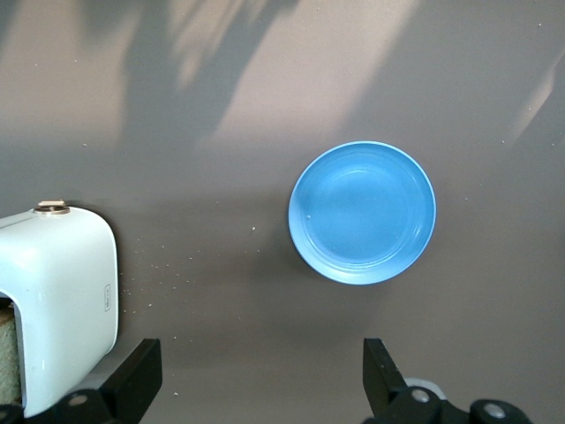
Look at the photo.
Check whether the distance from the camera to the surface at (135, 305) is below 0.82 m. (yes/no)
yes
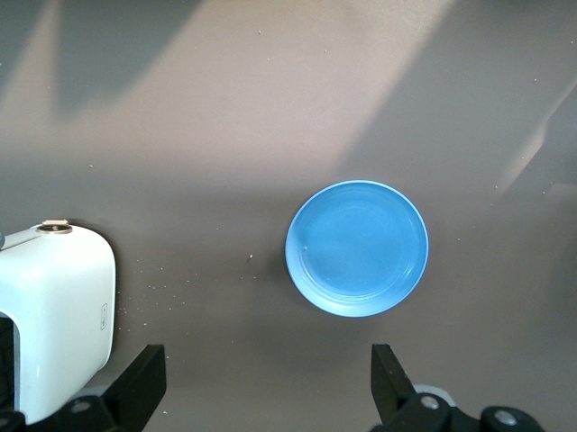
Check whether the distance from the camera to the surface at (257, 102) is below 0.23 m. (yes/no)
no
